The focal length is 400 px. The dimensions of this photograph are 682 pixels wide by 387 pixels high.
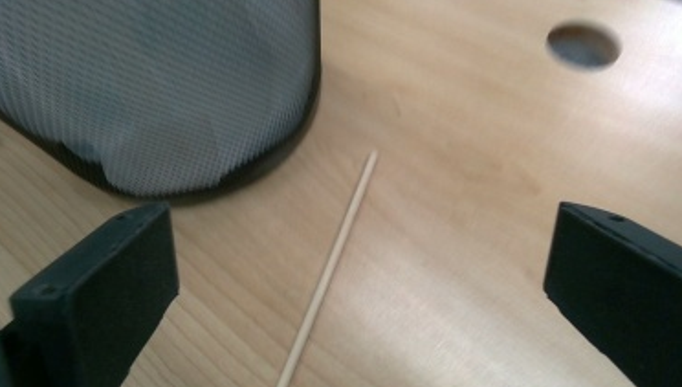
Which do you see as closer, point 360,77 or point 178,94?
point 178,94

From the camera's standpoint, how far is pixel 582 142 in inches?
10.30

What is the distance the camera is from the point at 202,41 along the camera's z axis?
0.16 metres

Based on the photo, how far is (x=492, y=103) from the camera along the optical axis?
0.915 feet

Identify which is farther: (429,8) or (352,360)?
(429,8)

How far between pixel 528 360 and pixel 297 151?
17.8cm

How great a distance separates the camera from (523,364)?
0.667ft

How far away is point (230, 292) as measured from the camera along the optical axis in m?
0.23

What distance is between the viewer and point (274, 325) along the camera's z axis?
21.6 centimetres

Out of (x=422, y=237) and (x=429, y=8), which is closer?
(x=422, y=237)

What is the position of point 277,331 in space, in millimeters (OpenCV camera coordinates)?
(-34, 75, 214)

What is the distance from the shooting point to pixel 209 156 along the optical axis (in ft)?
0.71

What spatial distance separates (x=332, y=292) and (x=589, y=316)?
152 mm

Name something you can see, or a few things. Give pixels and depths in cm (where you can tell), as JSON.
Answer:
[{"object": "thin wooden stick", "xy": [325, 277], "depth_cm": 22.6}, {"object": "black mesh bin", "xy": [136, 76]}]

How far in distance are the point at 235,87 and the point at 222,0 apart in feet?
0.15

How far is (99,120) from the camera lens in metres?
0.18

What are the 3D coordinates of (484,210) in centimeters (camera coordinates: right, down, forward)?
(8.6, 1.0, 24.2)

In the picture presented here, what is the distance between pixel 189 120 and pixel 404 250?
13.6 centimetres
